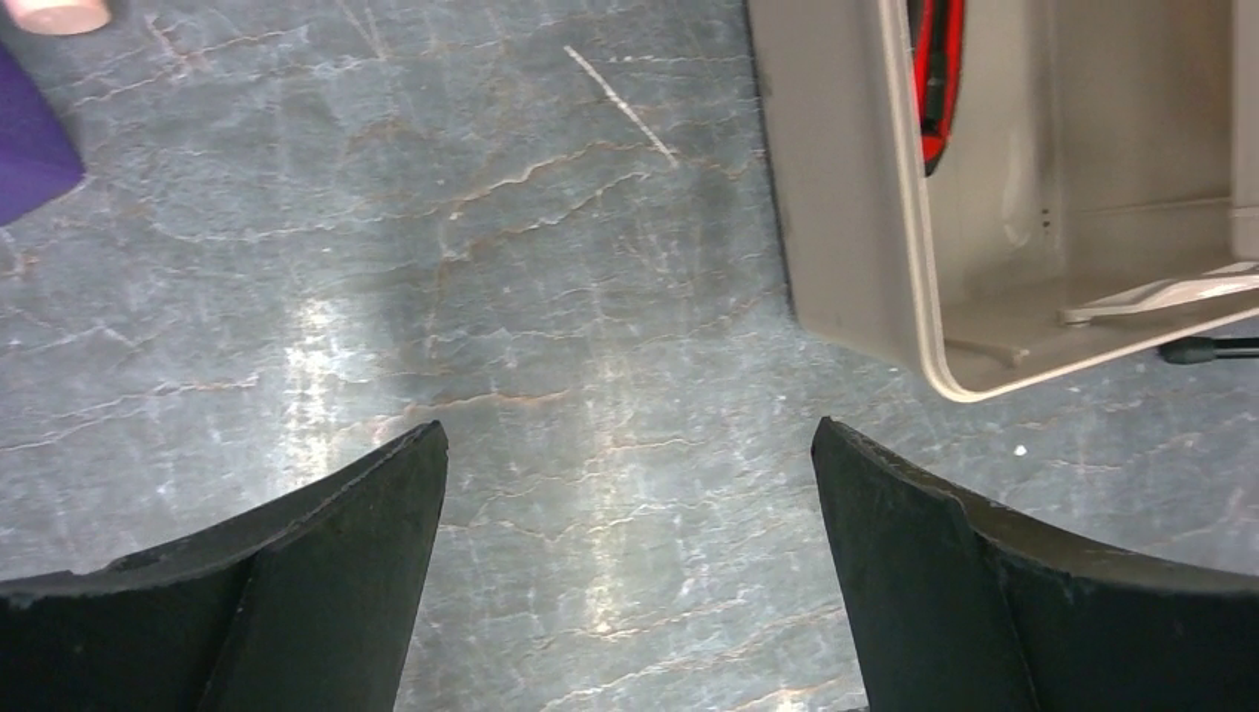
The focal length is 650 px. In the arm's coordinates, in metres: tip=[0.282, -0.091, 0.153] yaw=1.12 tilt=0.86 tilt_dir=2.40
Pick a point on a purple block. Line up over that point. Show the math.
Purple block: at (40, 166)
Spot straight below the gripper: (530, 379)
Gap right in the image ~ -0.160 m
Gap up in the image ~ 0.076 m
Image right, in the arm's axes = (cos(yaw), sin(yaw)) = (cos(1.12), sin(1.12)) = (0.436, 0.900)
Image up, in the arm's axes = (-sin(yaw), cos(yaw)) = (-0.900, 0.436)
Move = gap right * image right + gap up * image up = -0.160 * (0.436, 0.900) + 0.076 * (-0.900, 0.436) = (-0.138, -0.111) m
Goal = tip + move = (0.282, -0.091) + (-0.138, -0.111) = (0.144, -0.202) m
Length of the move = sqrt((-0.138)**2 + (-0.111)**2) = 0.177 m
Already lined up (within 0.02 m)? 0.177 >= 0.02, so no
